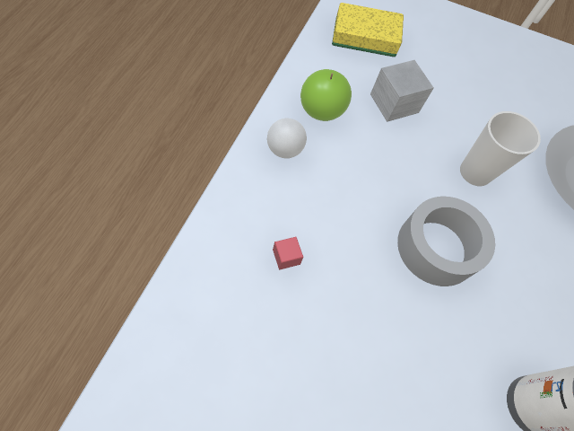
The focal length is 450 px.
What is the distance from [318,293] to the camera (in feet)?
1.88

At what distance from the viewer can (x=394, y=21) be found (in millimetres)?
769

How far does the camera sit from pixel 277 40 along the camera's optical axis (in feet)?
6.15

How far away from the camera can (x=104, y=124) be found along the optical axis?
5.209ft

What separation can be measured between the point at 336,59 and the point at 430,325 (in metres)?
0.45

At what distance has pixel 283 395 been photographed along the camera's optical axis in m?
0.51

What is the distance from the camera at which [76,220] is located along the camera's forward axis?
1.41 metres

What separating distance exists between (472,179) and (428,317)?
22.2 centimetres

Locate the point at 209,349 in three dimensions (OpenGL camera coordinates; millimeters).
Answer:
(-93, -160, -525)

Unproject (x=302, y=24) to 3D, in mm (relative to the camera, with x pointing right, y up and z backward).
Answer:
(65, 824, -1934)

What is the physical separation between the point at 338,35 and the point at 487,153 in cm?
31.6

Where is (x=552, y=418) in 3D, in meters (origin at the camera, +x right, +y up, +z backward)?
(0.270, -0.208, -0.476)

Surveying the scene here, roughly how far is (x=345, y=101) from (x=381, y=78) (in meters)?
0.08

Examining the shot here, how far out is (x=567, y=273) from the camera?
2.070 ft

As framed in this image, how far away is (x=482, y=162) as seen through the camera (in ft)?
2.07

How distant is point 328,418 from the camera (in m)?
0.51
